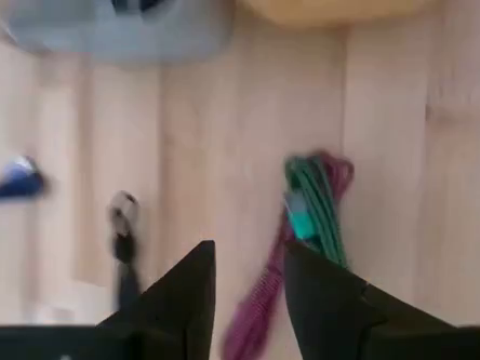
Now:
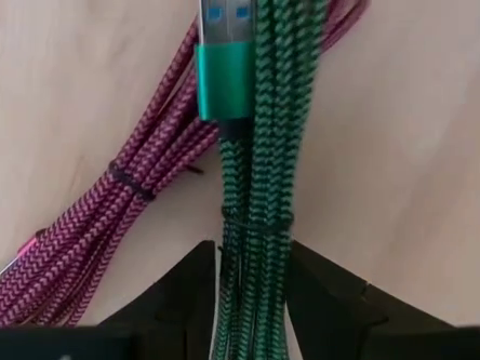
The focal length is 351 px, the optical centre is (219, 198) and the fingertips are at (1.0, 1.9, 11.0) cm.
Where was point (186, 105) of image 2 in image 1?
[290, 238]
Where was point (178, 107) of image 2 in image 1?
[287, 235]
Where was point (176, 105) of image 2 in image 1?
[286, 235]
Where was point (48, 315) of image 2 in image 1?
[253, 350]
